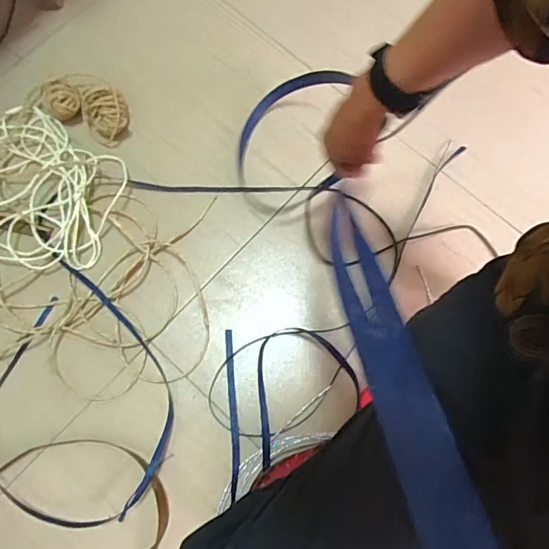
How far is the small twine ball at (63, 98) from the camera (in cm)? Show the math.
Endpoints: (62, 78), (62, 122)
Real span ≈ 8.2 cm
Apparent span = 122 − 78 = 44 px
Focal length ≈ 440 px
Depth = focal length × real span ÷ apparent span = 440 × 8.2 ÷ 44 = 82.0 cm
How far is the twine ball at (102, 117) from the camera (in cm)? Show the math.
Endpoints: (107, 85), (107, 142)
Real span ≈ 10.7 cm
Apparent span = 142 − 85 = 57 px
Depth = focal length × real span ÷ apparent span = 440 × 10.7 ÷ 57 = 82.6 cm
